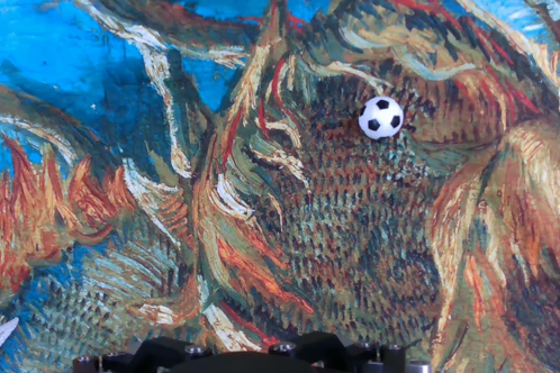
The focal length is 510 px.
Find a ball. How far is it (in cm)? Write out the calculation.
Location: (380, 112)
Edge pixels: (359, 117), (403, 117)
Apparent size = 403 - 359 = 44 px
Actual size ≈ 3.5 cm
Depth = focal length × actual size / apparent size = 510 × 3.5 / 44 = 40.6 cm
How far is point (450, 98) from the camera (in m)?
0.449
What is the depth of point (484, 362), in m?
0.457
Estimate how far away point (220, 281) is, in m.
0.450
